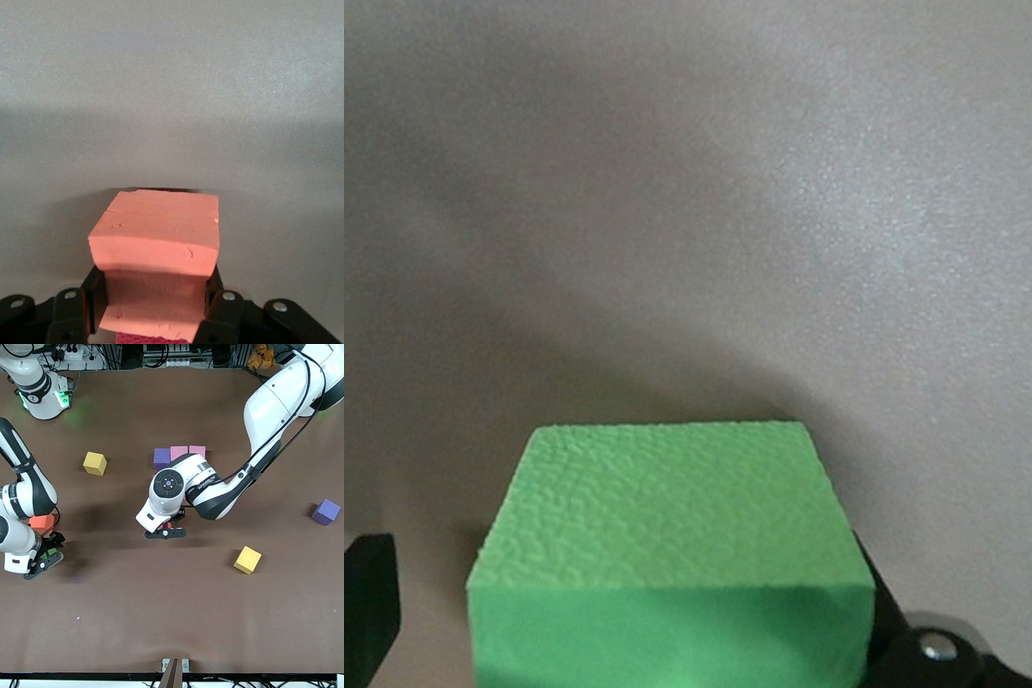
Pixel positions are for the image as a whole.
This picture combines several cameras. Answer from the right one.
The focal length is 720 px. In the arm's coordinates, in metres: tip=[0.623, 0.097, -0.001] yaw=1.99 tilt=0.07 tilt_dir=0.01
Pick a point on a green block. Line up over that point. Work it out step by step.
Green block: at (671, 562)
Spot straight below the gripper: (610, 534)
Error right in the image ≈ 0.014 m
Error up in the image ≈ 0.027 m (as if seen from straight overhead; perspective puts the point's pixel below the landing spot)
Image right, in the arm's axes = (cos(yaw), sin(yaw)) = (cos(1.99), sin(1.99)) = (-0.407, 0.913)
Image up, in the arm's axes = (-sin(yaw), cos(yaw)) = (-0.913, -0.407)
Move = error right × image right + error up × image up = 0.014 × (-0.407, 0.913) + 0.027 × (-0.913, -0.407) = (-0.030, 0.002) m
Goal = tip + move = (0.623, 0.097) + (-0.030, 0.002) = (0.593, 0.099) m
Length of the move = √((-0.030)² + 0.002²) = 0.030 m
Lined up before the move (within 0.02 m)? 0.030 ≥ 0.02, so no
